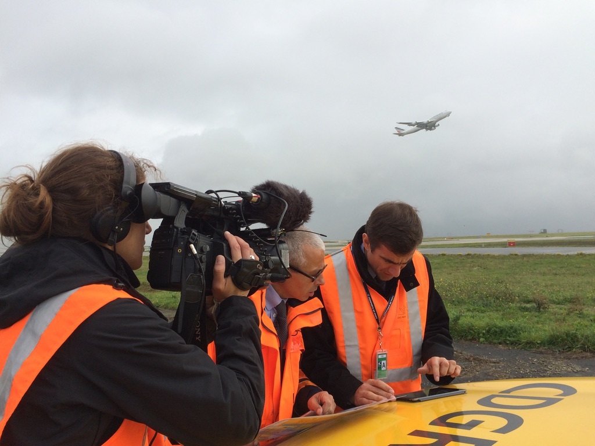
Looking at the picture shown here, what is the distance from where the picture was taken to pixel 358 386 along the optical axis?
2686mm

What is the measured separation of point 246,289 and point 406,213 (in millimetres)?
1769

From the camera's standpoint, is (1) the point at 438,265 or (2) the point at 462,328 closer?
(2) the point at 462,328

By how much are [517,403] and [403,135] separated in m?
45.7

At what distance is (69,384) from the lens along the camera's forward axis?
3.84ft

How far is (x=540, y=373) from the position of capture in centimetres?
594

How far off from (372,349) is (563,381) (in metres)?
1.05

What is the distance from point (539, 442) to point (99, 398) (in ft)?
4.58

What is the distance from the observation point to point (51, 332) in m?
1.15

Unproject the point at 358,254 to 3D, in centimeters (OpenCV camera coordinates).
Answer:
(42, 22, 317)

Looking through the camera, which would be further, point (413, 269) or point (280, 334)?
point (413, 269)

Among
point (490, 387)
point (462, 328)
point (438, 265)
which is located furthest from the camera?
point (438, 265)

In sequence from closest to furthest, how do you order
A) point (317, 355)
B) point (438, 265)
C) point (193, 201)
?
point (193, 201), point (317, 355), point (438, 265)

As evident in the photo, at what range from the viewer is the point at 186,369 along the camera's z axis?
125 cm

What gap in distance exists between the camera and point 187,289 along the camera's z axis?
4.95 ft

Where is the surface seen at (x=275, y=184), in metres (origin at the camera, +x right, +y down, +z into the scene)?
(-0.12, -0.20, 2.39)

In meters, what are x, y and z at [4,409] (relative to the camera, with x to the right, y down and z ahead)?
(-0.72, 0.46, 1.12)

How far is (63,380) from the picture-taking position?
117 cm

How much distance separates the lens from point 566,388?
7.11ft

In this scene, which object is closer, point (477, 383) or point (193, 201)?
point (193, 201)

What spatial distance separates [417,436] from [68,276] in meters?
1.36

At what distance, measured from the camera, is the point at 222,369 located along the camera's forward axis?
4.46ft

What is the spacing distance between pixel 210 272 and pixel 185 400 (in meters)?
0.50
